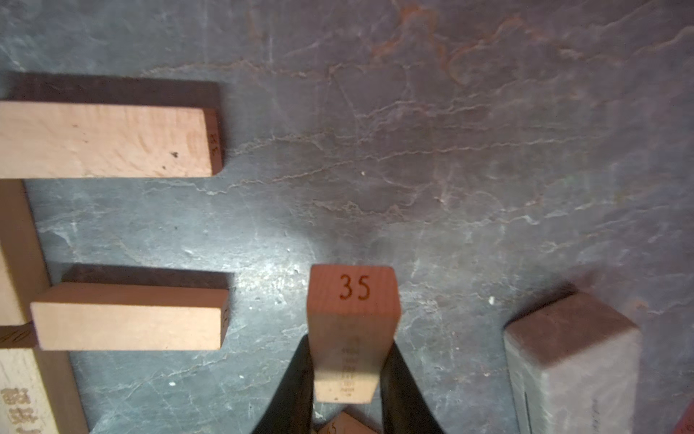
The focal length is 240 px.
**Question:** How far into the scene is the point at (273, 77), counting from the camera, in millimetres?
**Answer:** 104 millimetres.

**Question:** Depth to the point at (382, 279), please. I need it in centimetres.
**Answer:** 7.2 centimetres.

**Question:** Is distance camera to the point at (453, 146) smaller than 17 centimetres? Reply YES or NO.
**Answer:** YES.

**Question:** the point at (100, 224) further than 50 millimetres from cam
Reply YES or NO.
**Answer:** YES.

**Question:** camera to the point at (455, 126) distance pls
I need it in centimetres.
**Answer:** 12.3 centimetres.

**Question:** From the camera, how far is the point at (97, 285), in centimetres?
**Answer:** 11.7 centimetres.

